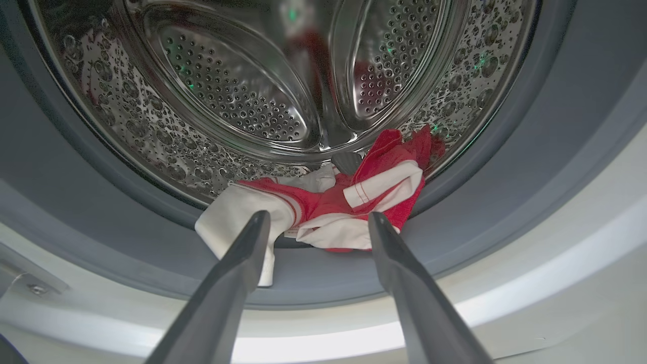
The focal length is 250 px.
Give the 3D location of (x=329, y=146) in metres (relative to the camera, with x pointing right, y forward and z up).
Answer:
(0.019, 0.490, 0.070)

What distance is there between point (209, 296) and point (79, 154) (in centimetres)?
14.5

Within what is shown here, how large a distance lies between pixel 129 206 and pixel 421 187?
0.216 metres

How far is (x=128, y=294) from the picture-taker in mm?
160

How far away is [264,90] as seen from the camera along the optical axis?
16.51 inches

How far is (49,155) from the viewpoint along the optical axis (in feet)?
0.394

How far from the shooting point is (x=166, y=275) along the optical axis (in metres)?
0.155

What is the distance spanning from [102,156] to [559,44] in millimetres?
277

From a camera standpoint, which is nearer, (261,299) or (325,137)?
(261,299)

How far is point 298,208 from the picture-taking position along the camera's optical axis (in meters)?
0.229

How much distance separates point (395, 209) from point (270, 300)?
0.121m

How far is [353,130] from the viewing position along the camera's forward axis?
1.559ft

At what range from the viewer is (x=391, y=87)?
0.423m

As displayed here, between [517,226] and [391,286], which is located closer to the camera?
[391,286]

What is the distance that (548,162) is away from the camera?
130 millimetres

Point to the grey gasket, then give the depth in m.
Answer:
(151,242), 0.159 m

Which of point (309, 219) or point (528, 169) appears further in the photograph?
point (309, 219)

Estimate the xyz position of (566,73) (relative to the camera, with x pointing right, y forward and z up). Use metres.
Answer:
(0.124, 0.115, 0.056)
